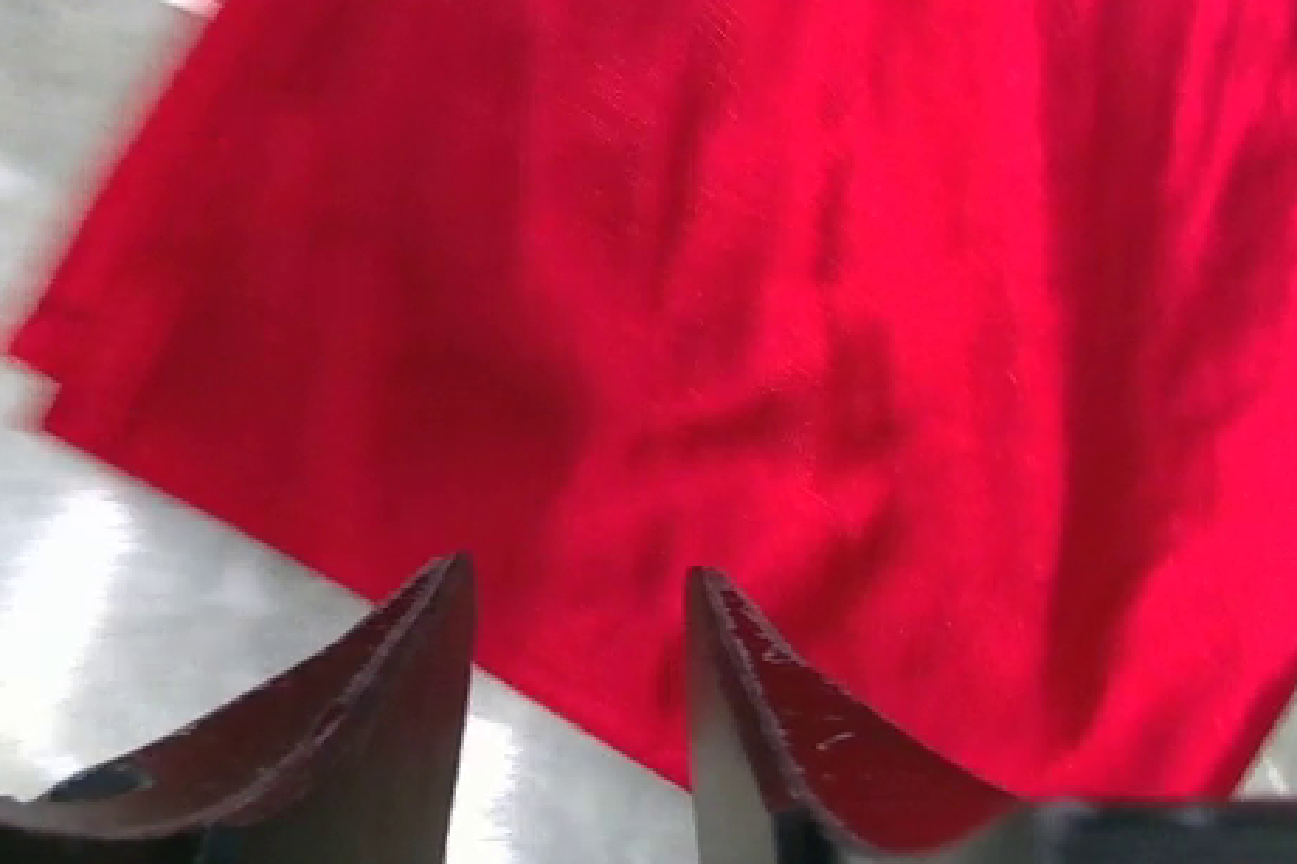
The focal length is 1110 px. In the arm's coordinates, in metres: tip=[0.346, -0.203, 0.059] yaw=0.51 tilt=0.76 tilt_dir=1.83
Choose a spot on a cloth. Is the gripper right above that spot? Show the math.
Cloth: at (941, 206)
Spot straight below the gripper: (529, 524)
Gap right in the image ≈ 0.075 m
Gap up in the image ≈ 0.056 m
Image right, in the arm's axes = (cos(yaw), sin(yaw)) = (cos(0.51), sin(0.51)) = (0.873, 0.488)
Image up, in the arm's axes = (-sin(yaw), cos(yaw)) = (-0.488, 0.873)
Move = gap right · image right + gap up · image up = 0.075 · (0.873, 0.488) + 0.056 · (-0.488, 0.873) = (0.038, 0.085) m
New position = tip + move = (0.346, -0.203) + (0.038, 0.085) = (0.384, -0.118) m
Length of the move = √(0.038² + 0.085²) = 0.093 m
Lined up (within 0.02 m)? 0.093 ≥ 0.02, so no
